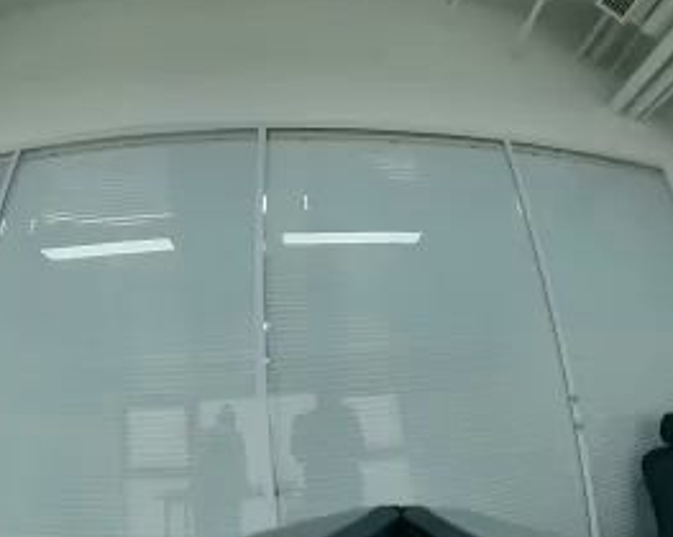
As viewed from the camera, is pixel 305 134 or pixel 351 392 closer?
pixel 351 392

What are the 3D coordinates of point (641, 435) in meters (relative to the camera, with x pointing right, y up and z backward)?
(1.141, -0.617, -1.096)

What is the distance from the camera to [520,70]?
70.04 inches

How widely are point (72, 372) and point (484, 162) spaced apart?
1662 millimetres

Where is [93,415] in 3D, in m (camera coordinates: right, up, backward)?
(-0.736, -0.415, -1.025)

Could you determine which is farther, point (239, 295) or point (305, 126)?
point (305, 126)

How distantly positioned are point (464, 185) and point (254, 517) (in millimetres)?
1361

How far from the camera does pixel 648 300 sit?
133.0 cm

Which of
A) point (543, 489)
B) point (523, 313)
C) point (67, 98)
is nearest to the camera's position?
point (543, 489)

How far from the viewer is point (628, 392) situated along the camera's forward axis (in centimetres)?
116.1

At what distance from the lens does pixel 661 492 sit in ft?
2.88

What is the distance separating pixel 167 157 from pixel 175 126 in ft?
0.43

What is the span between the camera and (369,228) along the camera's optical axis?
134.1cm

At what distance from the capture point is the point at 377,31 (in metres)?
1.75

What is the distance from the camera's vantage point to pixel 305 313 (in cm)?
120.7

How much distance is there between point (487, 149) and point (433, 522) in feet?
5.49

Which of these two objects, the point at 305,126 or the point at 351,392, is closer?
the point at 351,392

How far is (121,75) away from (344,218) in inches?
46.18

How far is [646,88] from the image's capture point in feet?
5.26

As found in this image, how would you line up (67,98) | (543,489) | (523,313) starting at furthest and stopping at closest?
(67,98)
(523,313)
(543,489)

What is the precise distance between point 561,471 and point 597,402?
0.967 feet

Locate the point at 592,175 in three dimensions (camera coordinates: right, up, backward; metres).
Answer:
(1.176, 0.470, -1.563)

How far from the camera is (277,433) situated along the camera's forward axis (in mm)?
1061
